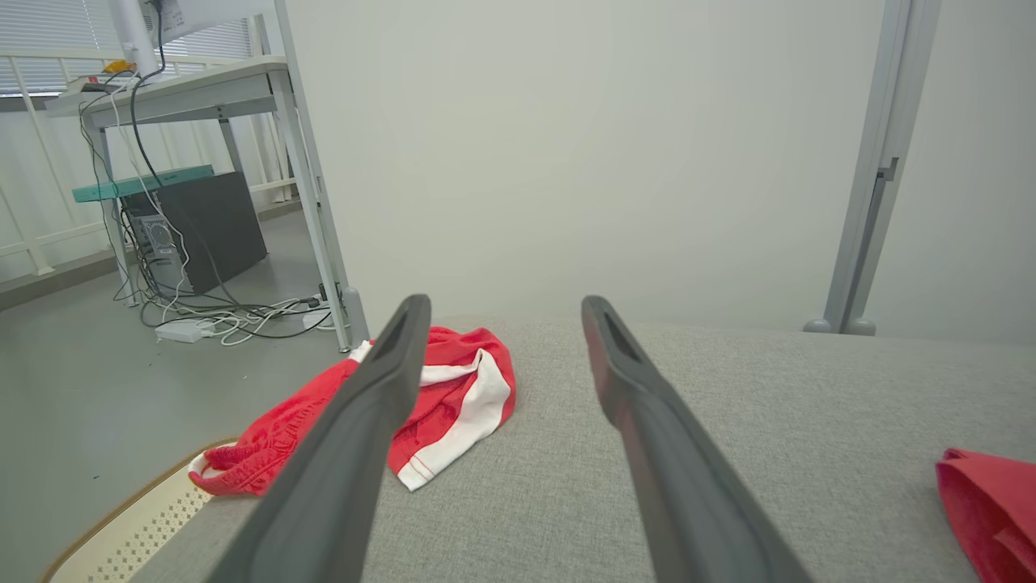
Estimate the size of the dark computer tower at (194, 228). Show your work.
Physical size: about 43.9 cm
Endpoints: (181, 182), (212, 288)
Size in pixels = sqrt((212 - 181)^2 + (288 - 182)^2) = 110 px
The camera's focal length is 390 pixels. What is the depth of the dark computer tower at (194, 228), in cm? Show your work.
Depth = focal length * physical size / size in pixels = 390 * 43.9 / 110 = 155.6 cm
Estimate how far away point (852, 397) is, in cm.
29.2
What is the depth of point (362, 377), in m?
0.075
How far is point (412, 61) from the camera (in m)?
0.686
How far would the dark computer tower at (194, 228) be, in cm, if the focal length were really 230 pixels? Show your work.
Depth = focal length * physical size / size in pixels = 230 * 43.9 / 110 = 91.8 cm
